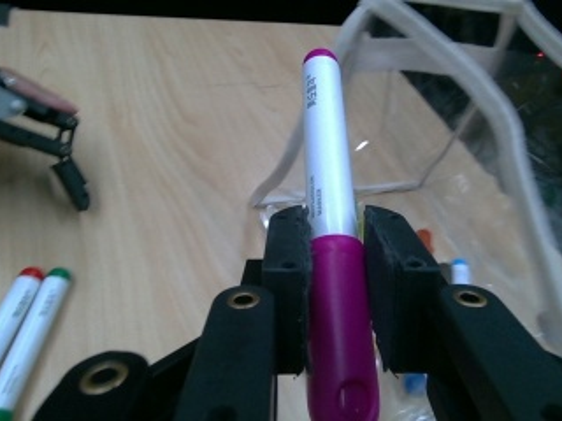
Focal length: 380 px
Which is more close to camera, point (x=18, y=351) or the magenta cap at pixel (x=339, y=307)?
The magenta cap at pixel (x=339, y=307) is nearer the lens.
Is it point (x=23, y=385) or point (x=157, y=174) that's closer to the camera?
Point (x=23, y=385) is in front.
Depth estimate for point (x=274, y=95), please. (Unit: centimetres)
It's roughly 47.1 cm from the lens.
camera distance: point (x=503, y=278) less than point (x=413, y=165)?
Yes
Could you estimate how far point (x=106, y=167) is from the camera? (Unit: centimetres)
34.7 cm.
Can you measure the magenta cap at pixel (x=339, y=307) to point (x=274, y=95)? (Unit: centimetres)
Best guess: 41.6 cm.
